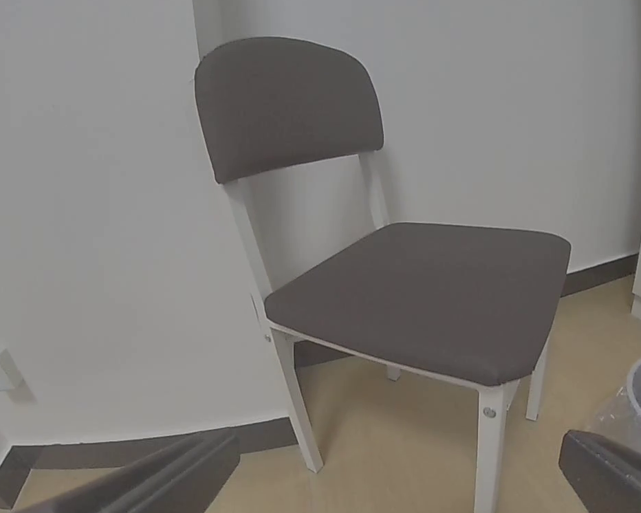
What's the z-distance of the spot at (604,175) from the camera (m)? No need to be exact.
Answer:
0.90 metres.
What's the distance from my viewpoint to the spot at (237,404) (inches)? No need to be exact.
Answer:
29 inches.
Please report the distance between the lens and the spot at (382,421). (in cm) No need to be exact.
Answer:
78 centimetres.
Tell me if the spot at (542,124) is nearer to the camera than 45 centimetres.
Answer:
No.
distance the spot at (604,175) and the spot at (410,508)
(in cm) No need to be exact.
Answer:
112 centimetres.
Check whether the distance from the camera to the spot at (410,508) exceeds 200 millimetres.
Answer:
Yes.
